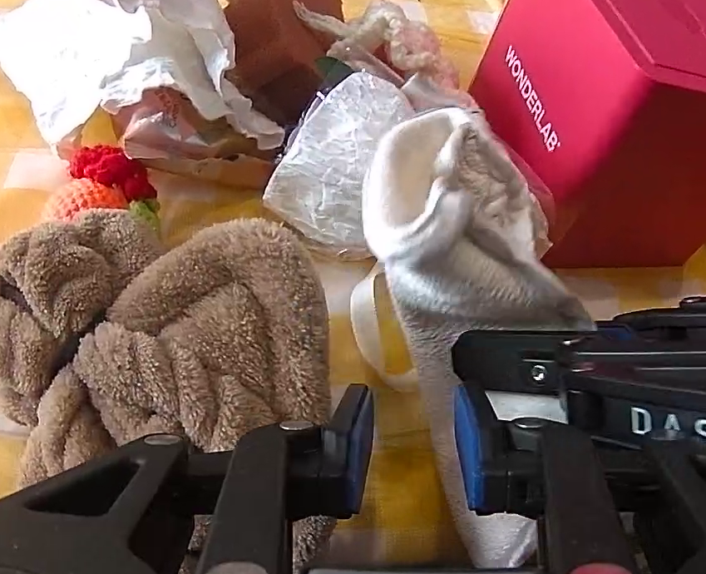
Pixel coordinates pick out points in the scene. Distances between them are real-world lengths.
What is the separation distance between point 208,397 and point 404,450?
90mm

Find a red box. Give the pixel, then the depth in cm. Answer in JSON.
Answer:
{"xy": [634, 95], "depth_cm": 19.2}

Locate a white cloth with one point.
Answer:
(127,12)

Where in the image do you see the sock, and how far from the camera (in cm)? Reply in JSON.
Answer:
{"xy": [459, 211], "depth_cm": 17.1}

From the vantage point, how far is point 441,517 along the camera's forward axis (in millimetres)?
205

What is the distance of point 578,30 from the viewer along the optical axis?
21.5 centimetres

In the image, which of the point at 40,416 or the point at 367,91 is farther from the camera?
the point at 367,91

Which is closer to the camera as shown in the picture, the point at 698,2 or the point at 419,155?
the point at 419,155

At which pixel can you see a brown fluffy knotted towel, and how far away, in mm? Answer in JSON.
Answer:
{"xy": [152, 344], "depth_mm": 155}

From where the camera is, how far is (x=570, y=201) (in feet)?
0.79

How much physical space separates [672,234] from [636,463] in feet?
0.73

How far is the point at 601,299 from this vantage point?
0.27m

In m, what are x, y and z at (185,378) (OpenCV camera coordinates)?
(-0.042, 0.023, 0.152)

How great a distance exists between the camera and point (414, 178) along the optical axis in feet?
0.58

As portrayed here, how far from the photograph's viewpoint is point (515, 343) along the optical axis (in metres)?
0.16

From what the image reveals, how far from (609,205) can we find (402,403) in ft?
0.39

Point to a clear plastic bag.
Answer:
(327, 161)

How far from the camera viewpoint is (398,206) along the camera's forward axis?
17.0cm

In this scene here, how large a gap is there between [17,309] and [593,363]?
0.15 m

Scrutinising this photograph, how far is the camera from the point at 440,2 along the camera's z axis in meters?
0.39

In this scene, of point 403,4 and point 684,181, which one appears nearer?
point 684,181

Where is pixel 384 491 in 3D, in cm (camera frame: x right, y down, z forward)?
(1.0, 7.0, 20.7)
